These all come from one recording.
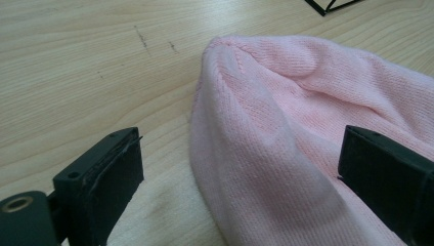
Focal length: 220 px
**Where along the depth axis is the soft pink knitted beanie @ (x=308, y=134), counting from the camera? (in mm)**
155

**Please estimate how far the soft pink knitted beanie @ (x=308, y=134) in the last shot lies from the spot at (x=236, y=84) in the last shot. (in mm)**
65

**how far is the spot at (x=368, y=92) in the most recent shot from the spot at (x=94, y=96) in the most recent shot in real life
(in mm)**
209

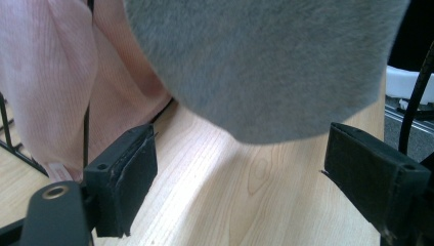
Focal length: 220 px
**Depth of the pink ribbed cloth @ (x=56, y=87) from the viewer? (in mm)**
116

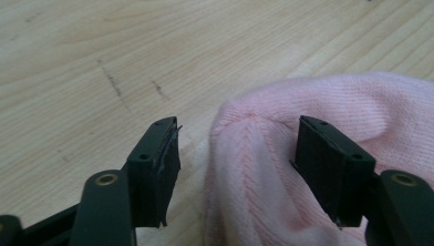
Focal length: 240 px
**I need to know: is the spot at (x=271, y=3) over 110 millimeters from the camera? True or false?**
True

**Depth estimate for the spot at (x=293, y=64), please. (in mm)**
154

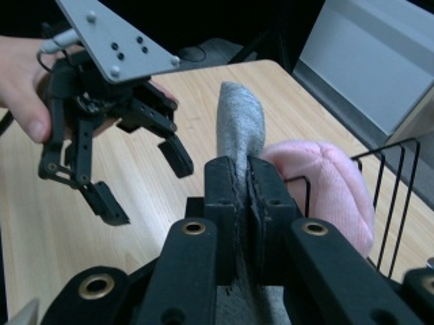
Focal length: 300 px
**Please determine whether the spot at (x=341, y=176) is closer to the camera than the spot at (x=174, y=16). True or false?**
True

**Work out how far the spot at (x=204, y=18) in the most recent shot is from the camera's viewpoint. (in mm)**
1552

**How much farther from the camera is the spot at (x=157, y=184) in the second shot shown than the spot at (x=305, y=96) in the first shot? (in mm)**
44

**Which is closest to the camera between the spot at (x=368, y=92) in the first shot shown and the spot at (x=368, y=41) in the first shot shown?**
spot at (x=368, y=92) in the first shot shown

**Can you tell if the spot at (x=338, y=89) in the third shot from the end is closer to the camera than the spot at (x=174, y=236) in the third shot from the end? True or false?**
True

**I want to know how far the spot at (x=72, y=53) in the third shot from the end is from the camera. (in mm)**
111

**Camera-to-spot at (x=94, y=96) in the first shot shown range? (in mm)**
166

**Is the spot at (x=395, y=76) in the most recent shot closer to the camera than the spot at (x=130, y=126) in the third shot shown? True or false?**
False

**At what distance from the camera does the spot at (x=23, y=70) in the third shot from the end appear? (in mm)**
111

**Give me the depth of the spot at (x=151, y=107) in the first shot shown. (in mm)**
166

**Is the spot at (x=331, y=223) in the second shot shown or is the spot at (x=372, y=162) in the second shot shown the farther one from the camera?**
spot at (x=331, y=223) in the second shot shown

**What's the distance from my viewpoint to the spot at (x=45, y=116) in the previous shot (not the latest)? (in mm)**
136

